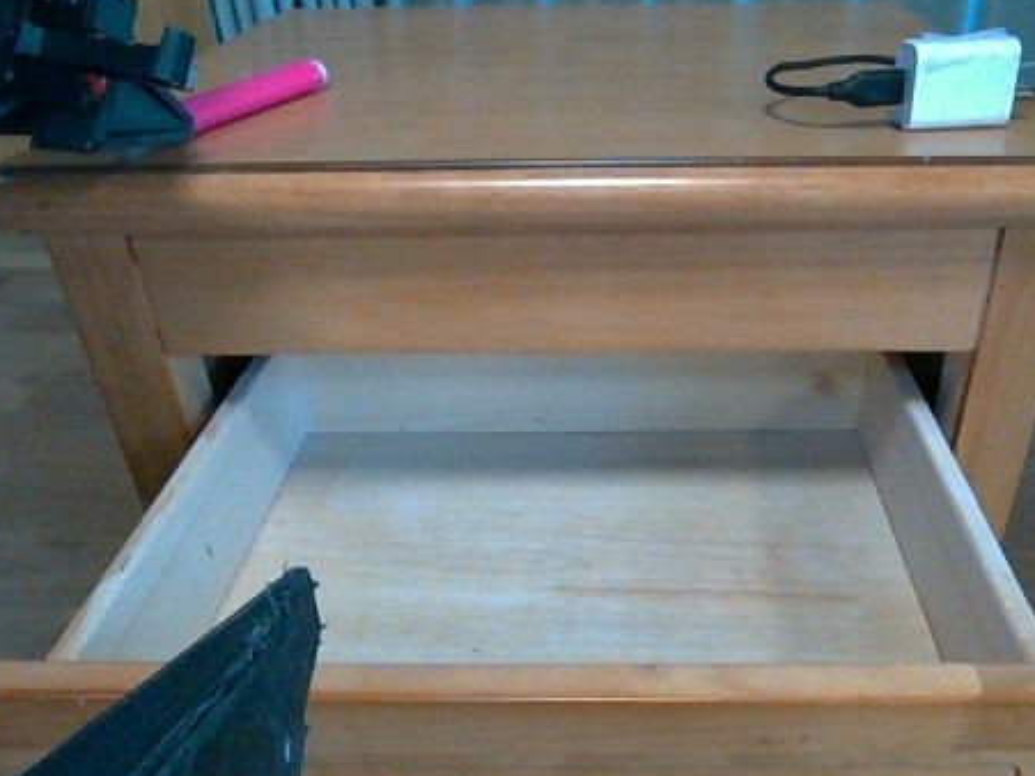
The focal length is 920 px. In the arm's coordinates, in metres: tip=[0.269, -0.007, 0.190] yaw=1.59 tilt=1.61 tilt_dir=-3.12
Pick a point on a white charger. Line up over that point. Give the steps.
White charger: pixel (955, 79)
Spot straight below the gripper: below the image
Error right in the image ≈ 0.141 m
Error up in the image ≈ 0.328 m
Image right, in the arm's axes = (cos(yaw), sin(yaw)) = (cos(1.59), sin(1.59)) = (-0.019, 1.000)
Image up, in the arm's axes = (-sin(yaw), cos(yaw)) = (-1.000, -0.019)
Move = error right × image right + error up × image up = 0.141 × (-0.019, 1.000) + 0.328 × (-1.000, -0.019) = (-0.331, 0.135) m
Target = tip + move = (0.269, -0.007) + (-0.331, 0.135) = (-0.062, 0.128) m
Distance to move = √((-0.331)² + 0.135²) = 0.357 m
Lined up before moving (within 0.02 m)? 0.357 ≥ 0.02, so no
